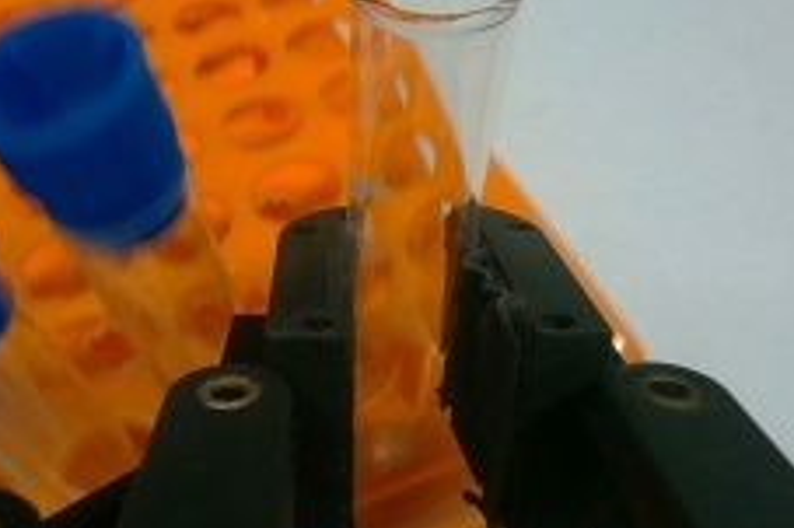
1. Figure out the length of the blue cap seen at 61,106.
It comes to about 0.022 m.
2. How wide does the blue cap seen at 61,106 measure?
Roughly 0.015 m.
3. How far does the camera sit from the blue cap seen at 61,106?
It's 0.070 m away.
